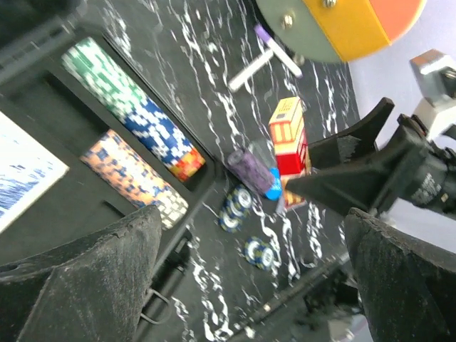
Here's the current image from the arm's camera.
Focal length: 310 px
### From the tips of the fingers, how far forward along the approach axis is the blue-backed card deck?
around 67 mm

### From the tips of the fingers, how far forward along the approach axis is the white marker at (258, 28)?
around 429 mm

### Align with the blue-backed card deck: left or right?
left

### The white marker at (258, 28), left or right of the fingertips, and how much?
6 mm to the right

